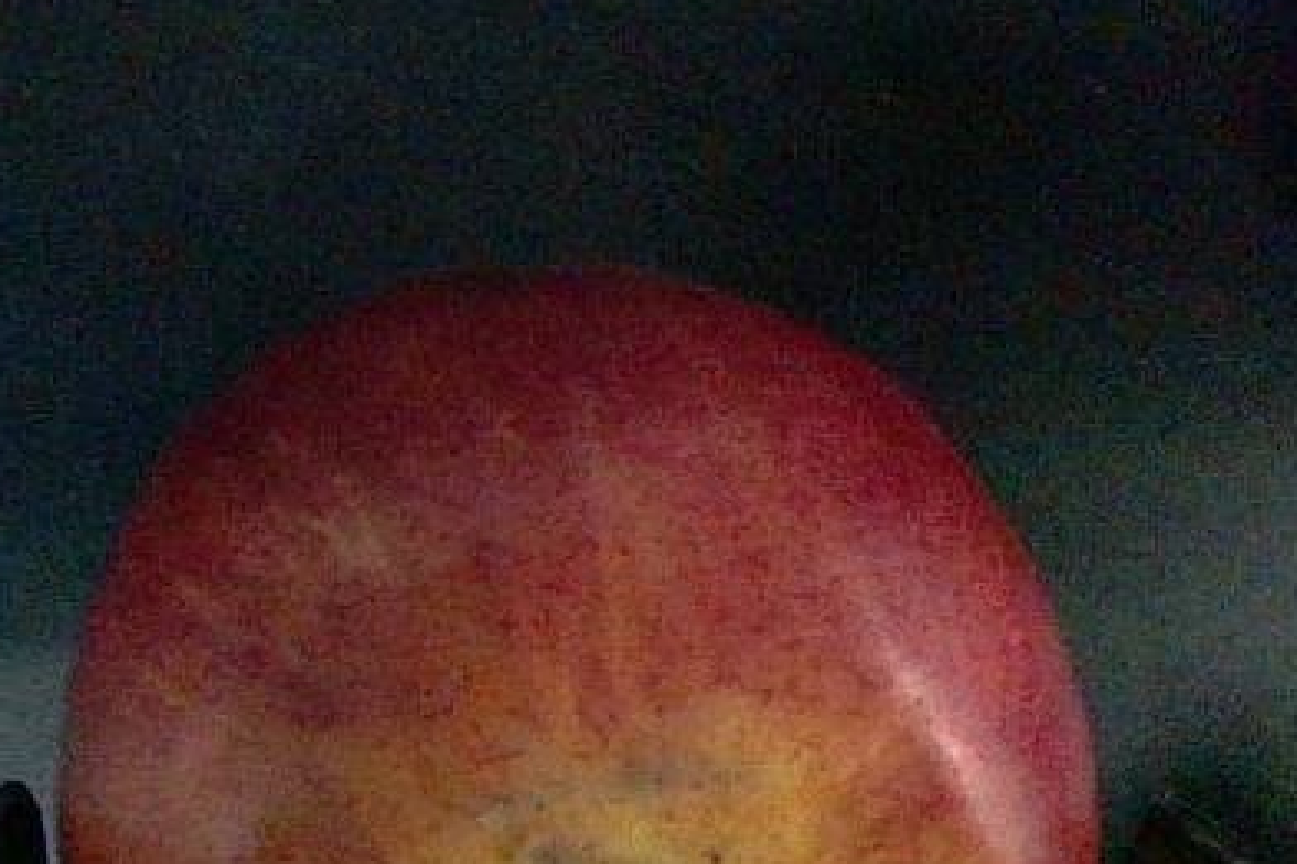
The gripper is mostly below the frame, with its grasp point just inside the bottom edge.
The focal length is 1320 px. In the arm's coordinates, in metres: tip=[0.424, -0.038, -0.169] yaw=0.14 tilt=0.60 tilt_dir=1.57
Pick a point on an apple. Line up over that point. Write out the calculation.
Apple: pixel (574, 799)
Where the gripper would land: (580, 841)
Error right in the image ~ -0.006 m
Error up in the image ~ 0.007 m
Image right, in the arm's axes = (cos(yaw), sin(yaw)) = (cos(0.14), sin(0.14)) = (0.990, 0.140)
Image up, in the arm's axes = (-sin(yaw), cos(yaw)) = (-0.140, 0.990)
Move = error right * image right + error up * image up = -0.006 * (0.990, 0.140) + 0.007 * (-0.140, 0.990) = (-0.007, 0.006) m
Goal = tip + move = (0.424, -0.038) + (-0.007, 0.006) = (0.417, -0.032) m
Length of the move = sqrt((-0.007)**2 + 0.006**2) = 0.009 m
Lined up to begin with (within 0.02 m)? 0.009 < 0.02, so yes
